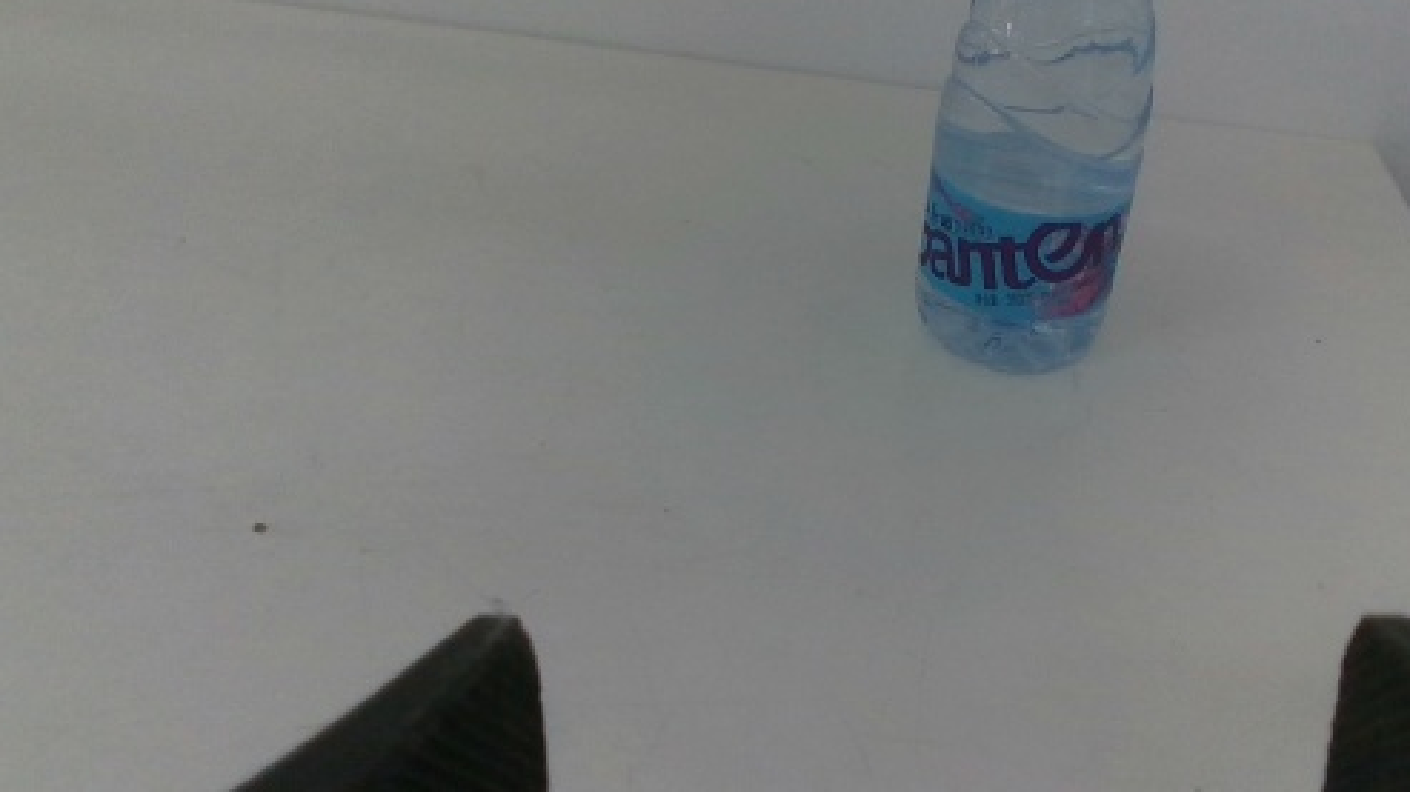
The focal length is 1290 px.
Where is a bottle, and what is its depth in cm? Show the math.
Pixel: (1045, 101)
Edges: (945, 89), (1145, 125)
Size in the image = √((1145 - 945)² + (125 - 89)²) = 203 px
Real size ≈ 6.2 cm
Distance = focal length · real size / size in the image = 1290 · 6.2 / 203 = 39.4 cm
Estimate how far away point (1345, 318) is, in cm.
48.5
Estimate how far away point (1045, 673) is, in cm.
32.0
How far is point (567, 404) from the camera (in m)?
0.389
